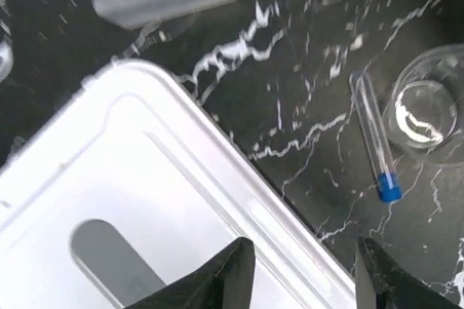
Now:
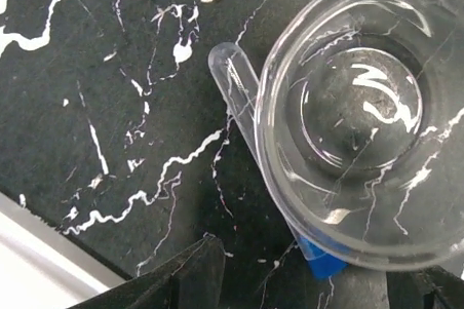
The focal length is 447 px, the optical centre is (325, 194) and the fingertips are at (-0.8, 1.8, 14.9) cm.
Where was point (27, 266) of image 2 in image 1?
[234, 172]
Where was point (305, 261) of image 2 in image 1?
[379, 192]
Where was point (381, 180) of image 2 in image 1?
[428, 155]
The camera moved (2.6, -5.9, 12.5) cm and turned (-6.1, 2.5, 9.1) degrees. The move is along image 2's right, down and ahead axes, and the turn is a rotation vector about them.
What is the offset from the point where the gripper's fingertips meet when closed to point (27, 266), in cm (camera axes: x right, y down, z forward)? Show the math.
Same point in image 1: (234, 172)
Lens distortion: small
Corrected for the turn = (234, 172) rotated by (6.1, -2.5, -9.1) degrees = (206, 140)
Shift in x = 206 − 27 = 179 px
Pixels from centre = 206 − 325 = -119 px
Depth = (focal length × move right − pixels from centre × move ahead) ÷ shift = (447 × 2.6 − (-119) × 12.5) ÷ 179 = (1162.2 − (-1487.5)) ÷ 179 = 2649.7 ÷ 179 = 14.8 cm
Right of the camera = (x − centre x) × depth ÷ focal length = (27 − 325) × 14.8 ÷ 447 = -9.9 cm
Down from the camera = (y − centre y) × depth ÷ focal length = (266 − 194) × 14.8 ÷ 447 = 2.4 cm
Offset = (right, down, depth) − fingertips = (-9.9, 2.4, 14.8) − (-0.8, 1.8, 14.9) = (-9.1, 0.6, -0.1) cm
If I closed now, would that point be between the fingertips? no
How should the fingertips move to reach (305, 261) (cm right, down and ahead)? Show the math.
Same point in image 1: (379, 192)
Lens distortion: small
Corrected for the turn = (379, 192) rotated by (6.1, -2.5, -9.1) degrees = (355, 137)
Shift in y = 137 − 261 = -124 px
Pixels from centre = 137 − 194 = -57 px
Depth = (focal length × move down − pixels from centre × move ahead) ÷ shift = (447 × (-5.9) − (-57) × 12.5) ÷ (-124) = (-2637.3 − (-712.5)) ÷ (-124) = -1924.8 ÷ (-124) = 15.5 cm
Right of the camera = (x − centre x) × depth ÷ focal length = (305 − 325) × 15.5 ÷ 447 = -0.7 cm
Down from the camera = (y − centre y) × depth ÷ focal length = (261 − 194) × 15.5 ÷ 447 = 2.3 cm
Offset = (right, down, depth) − fingertips = (-0.7, 2.3, 15.5) − (-0.8, 1.8, 14.9) = (0.1, 0.5, 0.6) cm
If I closed now, would that point be between the fingertips? yes
